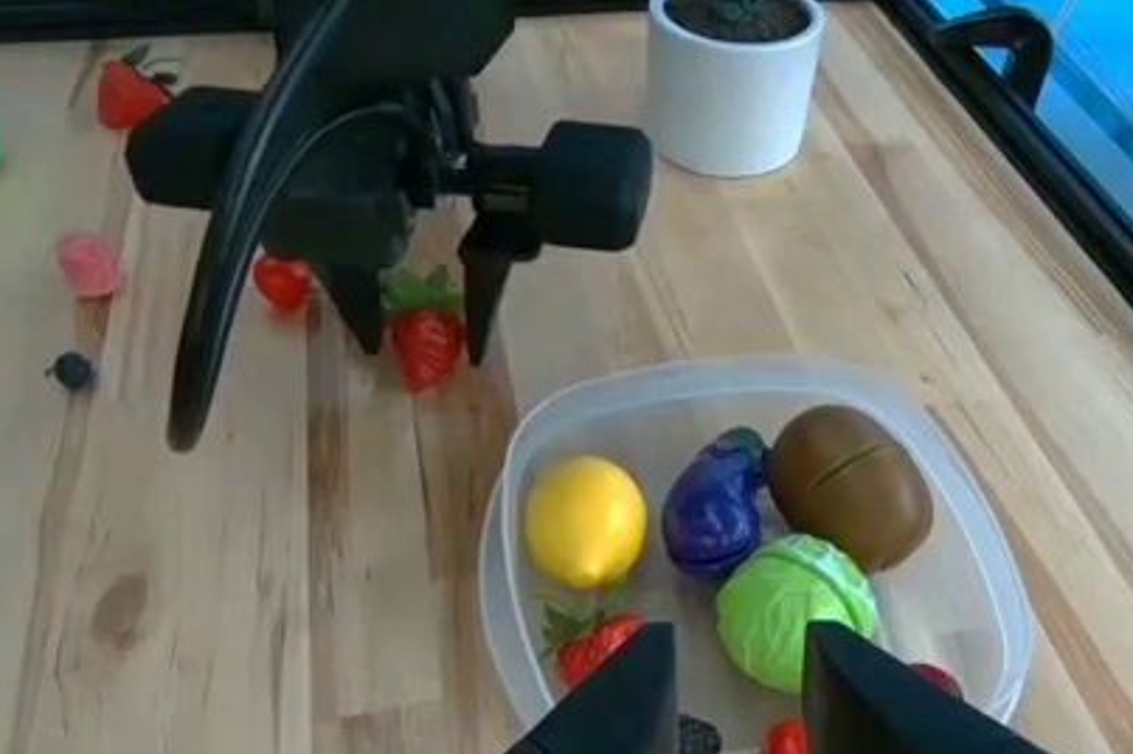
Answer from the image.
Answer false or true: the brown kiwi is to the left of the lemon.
false
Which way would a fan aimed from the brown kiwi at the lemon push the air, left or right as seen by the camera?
left
